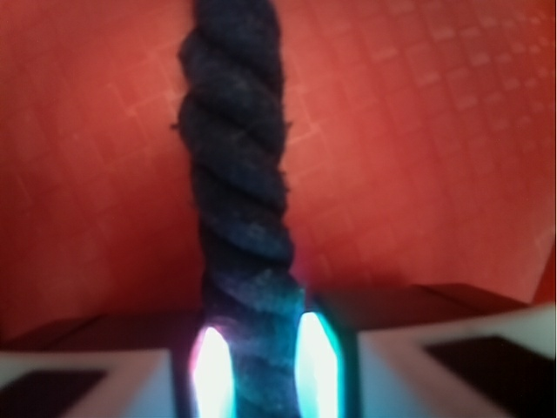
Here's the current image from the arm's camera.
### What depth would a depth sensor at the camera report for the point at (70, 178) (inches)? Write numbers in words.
two inches

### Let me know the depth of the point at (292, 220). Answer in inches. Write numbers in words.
two inches

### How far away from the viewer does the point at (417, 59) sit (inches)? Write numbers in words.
two inches

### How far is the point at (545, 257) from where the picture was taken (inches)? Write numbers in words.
three inches

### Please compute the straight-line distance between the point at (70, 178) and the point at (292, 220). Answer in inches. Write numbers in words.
two inches

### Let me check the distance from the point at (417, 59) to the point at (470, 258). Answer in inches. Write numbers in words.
two inches

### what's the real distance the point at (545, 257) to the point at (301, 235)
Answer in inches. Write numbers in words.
three inches

